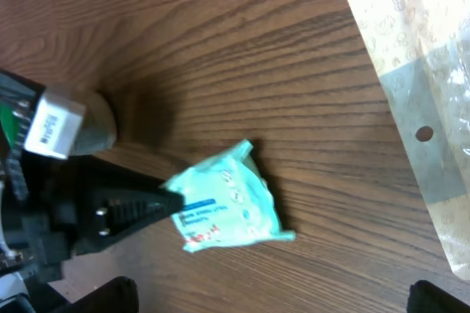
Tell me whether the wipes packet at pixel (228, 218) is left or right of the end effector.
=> left
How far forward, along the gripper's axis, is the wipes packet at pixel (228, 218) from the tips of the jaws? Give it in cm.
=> 14.6 cm
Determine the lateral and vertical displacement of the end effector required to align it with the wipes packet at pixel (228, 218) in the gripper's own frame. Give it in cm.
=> left: 4.1 cm; down: 6.4 cm
